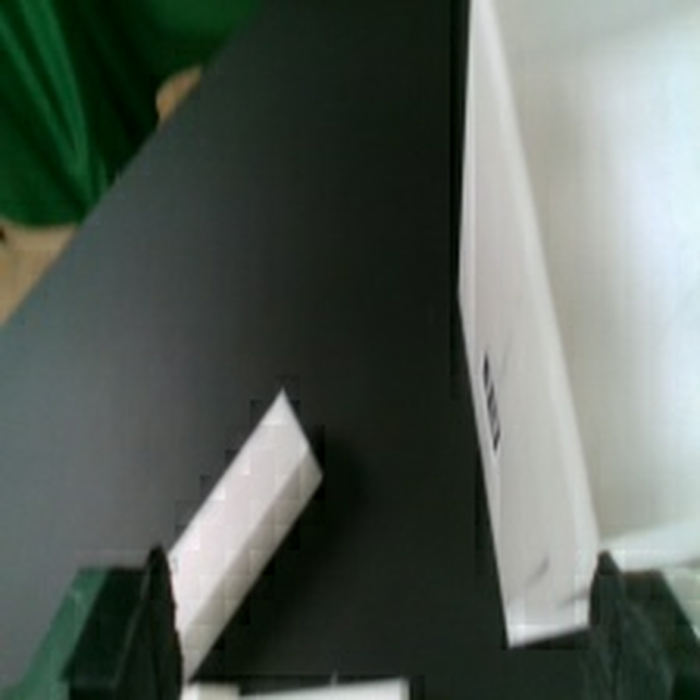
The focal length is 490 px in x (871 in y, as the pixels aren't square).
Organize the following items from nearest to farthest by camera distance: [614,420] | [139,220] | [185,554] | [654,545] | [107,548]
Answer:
1. [654,545]
2. [614,420]
3. [185,554]
4. [107,548]
5. [139,220]

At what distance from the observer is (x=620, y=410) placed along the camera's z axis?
13.0 cm

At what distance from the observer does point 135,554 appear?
0.25 meters

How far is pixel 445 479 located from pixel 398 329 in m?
0.05

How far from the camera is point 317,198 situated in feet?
0.91

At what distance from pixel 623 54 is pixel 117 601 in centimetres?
16.0

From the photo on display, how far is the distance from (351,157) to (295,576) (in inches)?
5.22

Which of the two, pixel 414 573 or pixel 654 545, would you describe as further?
pixel 414 573

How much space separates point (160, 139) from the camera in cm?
30.3

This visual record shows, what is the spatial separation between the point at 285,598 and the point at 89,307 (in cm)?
15.2

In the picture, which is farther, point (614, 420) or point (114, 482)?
point (114, 482)

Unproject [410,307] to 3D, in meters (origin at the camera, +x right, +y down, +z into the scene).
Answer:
(0.029, -0.011, 0.254)

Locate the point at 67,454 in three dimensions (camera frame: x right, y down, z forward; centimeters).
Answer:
(-15.3, 3.3, 26.4)

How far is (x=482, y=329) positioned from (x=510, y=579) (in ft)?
0.18

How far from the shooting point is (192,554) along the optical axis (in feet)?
0.69

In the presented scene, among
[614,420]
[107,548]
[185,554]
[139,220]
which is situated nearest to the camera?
[614,420]

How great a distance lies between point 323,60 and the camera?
0.30m

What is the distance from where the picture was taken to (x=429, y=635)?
0.715 feet

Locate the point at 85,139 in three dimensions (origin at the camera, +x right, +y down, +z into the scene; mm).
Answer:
(-401, -172, 739)

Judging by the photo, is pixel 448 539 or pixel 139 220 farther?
pixel 139 220

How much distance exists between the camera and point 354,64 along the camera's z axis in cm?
29.4

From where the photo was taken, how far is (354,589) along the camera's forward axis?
0.745 feet

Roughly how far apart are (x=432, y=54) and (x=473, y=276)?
0.12m
